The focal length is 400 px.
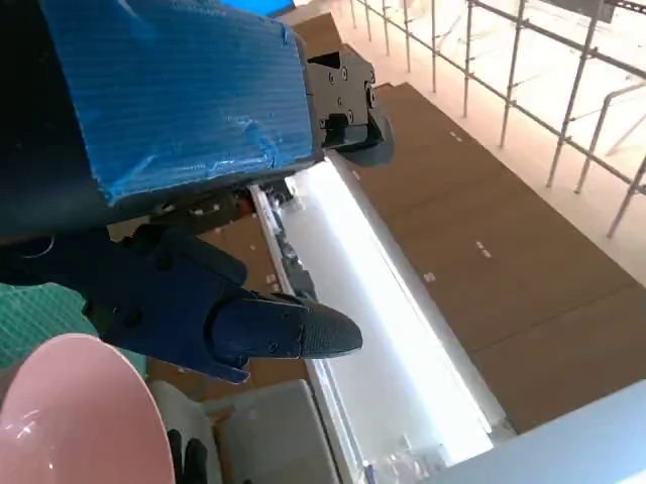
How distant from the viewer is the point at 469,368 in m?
1.925

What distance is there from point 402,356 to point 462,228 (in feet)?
2.816

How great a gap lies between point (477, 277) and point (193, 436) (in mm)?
1620

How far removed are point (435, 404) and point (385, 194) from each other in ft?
4.590

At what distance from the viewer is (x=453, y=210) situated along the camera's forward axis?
2522 millimetres

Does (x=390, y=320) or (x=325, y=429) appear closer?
(x=325, y=429)

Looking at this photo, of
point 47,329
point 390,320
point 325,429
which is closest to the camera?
point 47,329

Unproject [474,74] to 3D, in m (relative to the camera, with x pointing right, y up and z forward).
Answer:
(1.408, 1.570, 3.615)

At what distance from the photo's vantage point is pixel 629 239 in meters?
2.335

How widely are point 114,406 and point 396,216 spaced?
94.71 inches

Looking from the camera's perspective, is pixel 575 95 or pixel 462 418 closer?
pixel 462 418

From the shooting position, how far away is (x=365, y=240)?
2.819m

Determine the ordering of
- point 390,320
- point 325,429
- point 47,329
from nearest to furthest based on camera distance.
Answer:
point 47,329 → point 325,429 → point 390,320

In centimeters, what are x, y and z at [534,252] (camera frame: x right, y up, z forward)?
(118.2, -4.5, 218.8)

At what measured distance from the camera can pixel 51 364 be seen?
29.3 cm

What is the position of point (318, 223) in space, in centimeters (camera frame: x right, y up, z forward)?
(-2.5, 16.3, 305.5)

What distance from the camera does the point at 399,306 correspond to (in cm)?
241.6

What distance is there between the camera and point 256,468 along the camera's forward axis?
1.438 meters

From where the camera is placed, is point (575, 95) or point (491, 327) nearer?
point (491, 327)

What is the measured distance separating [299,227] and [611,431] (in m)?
2.346

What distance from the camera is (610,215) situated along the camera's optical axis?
247.8 centimetres

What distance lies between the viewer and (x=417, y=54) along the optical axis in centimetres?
426.4

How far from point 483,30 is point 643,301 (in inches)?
103.66
